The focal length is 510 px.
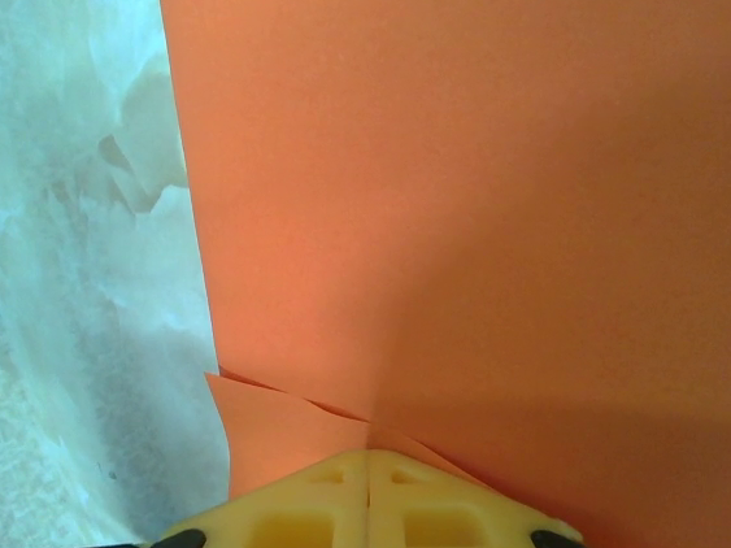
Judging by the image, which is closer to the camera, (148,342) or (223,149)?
(223,149)

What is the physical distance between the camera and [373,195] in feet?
0.26

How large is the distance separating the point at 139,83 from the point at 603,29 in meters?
0.09

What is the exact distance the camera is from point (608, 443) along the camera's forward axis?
0.06 meters

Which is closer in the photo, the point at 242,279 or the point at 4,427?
the point at 242,279

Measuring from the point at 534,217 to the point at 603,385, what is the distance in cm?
2.3

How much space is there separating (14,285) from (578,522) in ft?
0.68

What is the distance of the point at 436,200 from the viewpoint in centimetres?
7.2

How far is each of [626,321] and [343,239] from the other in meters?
0.04

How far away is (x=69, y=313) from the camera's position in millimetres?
167

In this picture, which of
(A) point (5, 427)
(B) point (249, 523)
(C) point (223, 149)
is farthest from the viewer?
(A) point (5, 427)

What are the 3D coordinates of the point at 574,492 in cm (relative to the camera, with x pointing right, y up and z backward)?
(2.8, -3.0, -6.8)

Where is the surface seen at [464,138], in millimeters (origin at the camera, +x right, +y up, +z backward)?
(13, 18, -67)

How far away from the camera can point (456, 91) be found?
0.217ft

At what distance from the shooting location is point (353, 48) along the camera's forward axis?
74 millimetres

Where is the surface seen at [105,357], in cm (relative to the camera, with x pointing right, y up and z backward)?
(-8.0, -2.6, -15.7)

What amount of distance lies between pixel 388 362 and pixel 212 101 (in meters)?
0.06

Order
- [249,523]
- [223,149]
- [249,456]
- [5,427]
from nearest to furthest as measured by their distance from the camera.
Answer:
[249,523], [223,149], [249,456], [5,427]

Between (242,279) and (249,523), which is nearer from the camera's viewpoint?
(249,523)

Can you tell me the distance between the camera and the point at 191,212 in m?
0.11

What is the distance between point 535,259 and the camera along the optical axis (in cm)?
6.5

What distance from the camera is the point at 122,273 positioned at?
13.7cm
